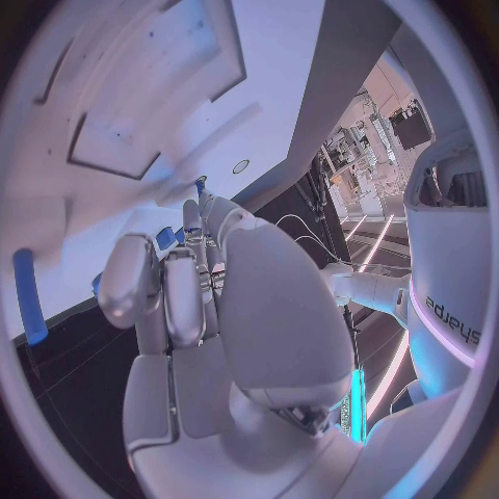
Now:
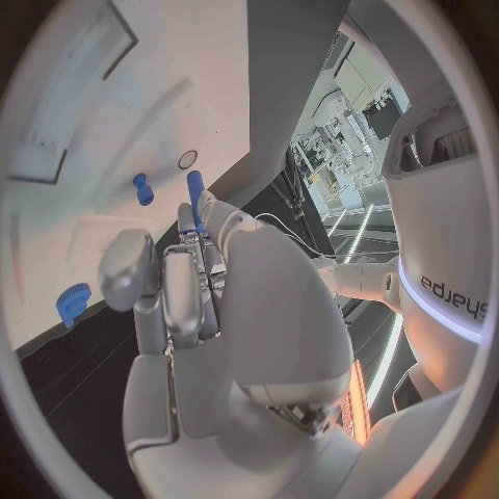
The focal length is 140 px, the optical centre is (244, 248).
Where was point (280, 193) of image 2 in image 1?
[303, 194]
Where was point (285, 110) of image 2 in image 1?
[321, 126]
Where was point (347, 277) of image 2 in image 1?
[362, 285]
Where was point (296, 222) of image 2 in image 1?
[317, 225]
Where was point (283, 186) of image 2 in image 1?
[306, 187]
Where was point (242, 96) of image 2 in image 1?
[292, 117]
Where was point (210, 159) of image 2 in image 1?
[255, 166]
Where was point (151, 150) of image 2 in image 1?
[216, 158]
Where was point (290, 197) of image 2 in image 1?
[313, 199]
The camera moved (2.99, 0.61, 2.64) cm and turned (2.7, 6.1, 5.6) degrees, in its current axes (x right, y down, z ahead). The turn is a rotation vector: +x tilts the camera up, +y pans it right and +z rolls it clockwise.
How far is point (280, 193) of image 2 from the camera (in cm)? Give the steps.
Match in image 1: (303, 194)
Lens distortion: too large to triangulate
Depth ~ 65.2 cm
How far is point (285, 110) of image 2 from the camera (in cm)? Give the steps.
Match in image 1: (321, 126)
Lens distortion: too large to triangulate
Depth ~ 17.6 cm
